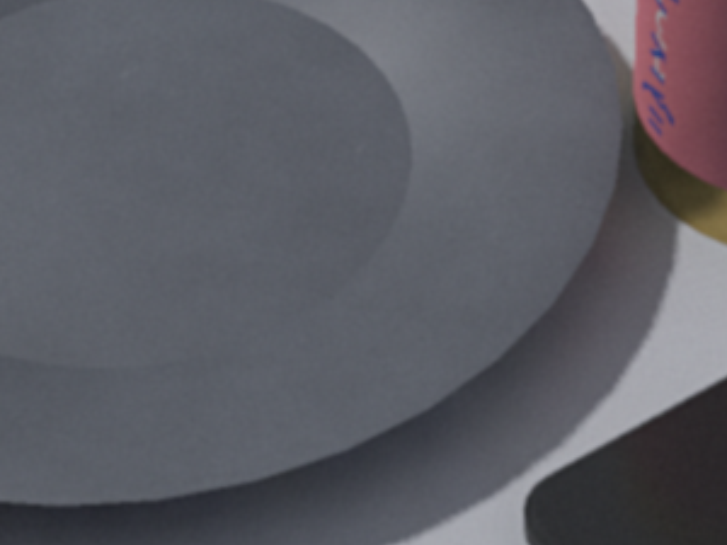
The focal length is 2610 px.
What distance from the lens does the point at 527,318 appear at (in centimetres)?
48.4

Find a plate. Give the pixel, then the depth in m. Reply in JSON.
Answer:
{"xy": [124, 163], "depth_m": 0.536}

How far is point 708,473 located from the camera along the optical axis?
0.465 meters

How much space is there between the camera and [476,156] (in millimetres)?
525

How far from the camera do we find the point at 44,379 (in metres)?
0.493
